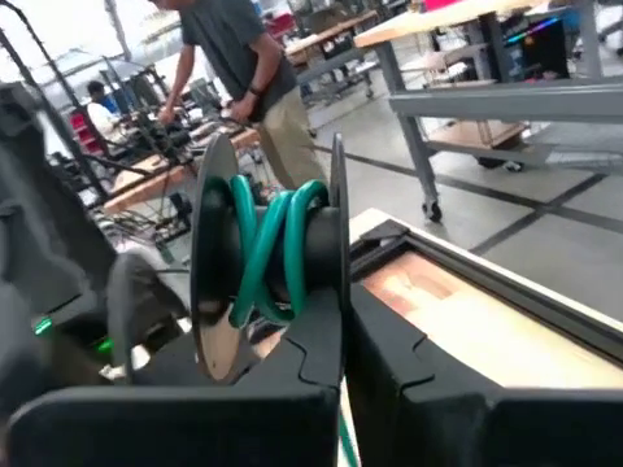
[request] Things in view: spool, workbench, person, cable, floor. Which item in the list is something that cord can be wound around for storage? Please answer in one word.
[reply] Spool
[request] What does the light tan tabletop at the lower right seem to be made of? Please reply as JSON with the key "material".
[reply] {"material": "wood"}
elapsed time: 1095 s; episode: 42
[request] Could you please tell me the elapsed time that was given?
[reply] 1095 s
[request] Depth to point 282,261, please.
[reply] 0.11 meters
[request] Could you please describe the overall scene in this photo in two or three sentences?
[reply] A gripper in the foreground holds a black spool with green cord wound around it, above a light wooden surface. Behind it is a busy workshop or lab with workbenches, cables and equipment on a grey floor. A person in a dark T-shirt and tan trousers leans over a bench, and another person can be seen farther back.
